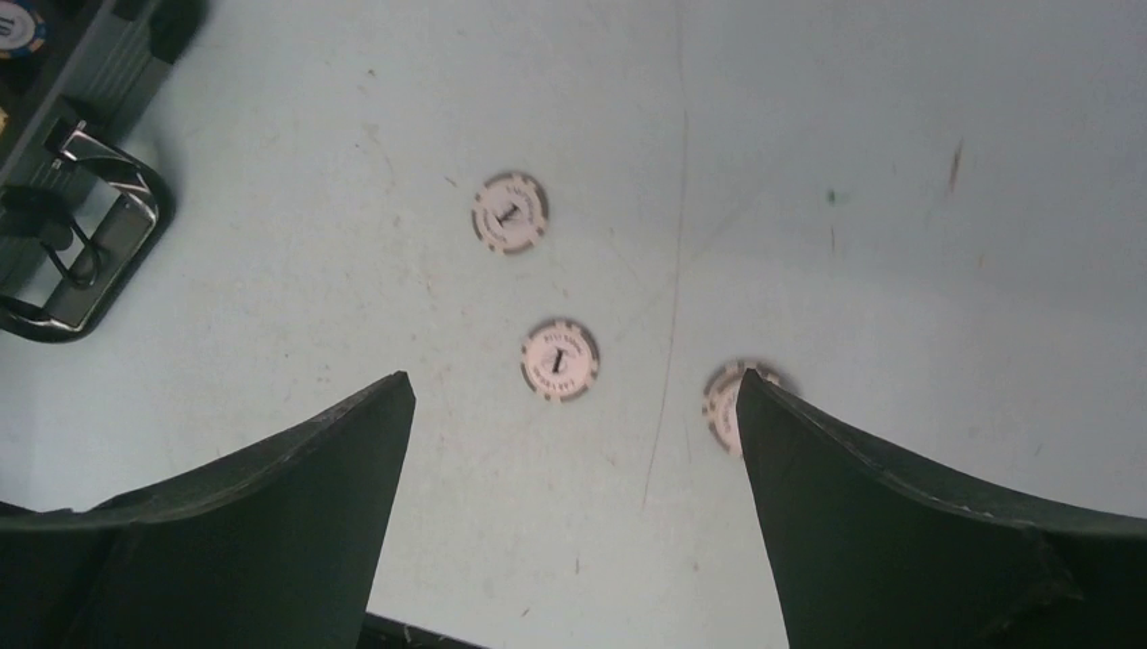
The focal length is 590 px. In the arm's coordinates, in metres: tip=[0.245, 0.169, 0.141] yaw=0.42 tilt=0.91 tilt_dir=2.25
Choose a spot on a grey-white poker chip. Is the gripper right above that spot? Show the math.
Grey-white poker chip: at (511, 206)
Spot straight below the gripper: (659, 353)
Gap right in the image: about -0.074 m
Gap up in the image: about 0.072 m
Image right, in the arm's axes = (cos(yaw), sin(yaw)) = (cos(0.42), sin(0.42)) = (0.913, 0.408)
Image up, in the arm's axes = (-sin(yaw), cos(yaw)) = (-0.408, 0.913)
Move = gap right * image right + gap up * image up = -0.074 * (0.913, 0.408) + 0.072 * (-0.408, 0.913) = (-0.097, 0.036) m
Target = tip + move = (0.245, 0.169) + (-0.097, 0.036) = (0.148, 0.205) m
Distance to move = sqrt((-0.097)^2 + 0.036^2) = 0.103 m
Lined up (within 0.02 m)? 0.103 >= 0.02, so no
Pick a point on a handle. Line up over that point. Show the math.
Handle: at (61, 321)
Spot straight below the gripper: (659, 353)
Gap right in the image: about -0.360 m
Gap up in the image: about 0.012 m
Image right, in the arm's axes = (cos(yaw), sin(yaw)) = (cos(0.42), sin(0.42)) = (0.913, 0.408)
Image up, in the arm's axes = (-sin(yaw), cos(yaw)) = (-0.408, 0.913)
Move = gap right * image right + gap up * image up = -0.360 * (0.913, 0.408) + 0.012 * (-0.408, 0.913) = (-0.334, -0.136) m
Target = tip + move = (0.245, 0.169) + (-0.334, -0.136) = (-0.089, 0.033) m
Distance to move = sqrt((-0.334)^2 + (-0.136)^2) = 0.361 m
Lined up before moving (within 0.02 m)? 0.361 >= 0.02, so no
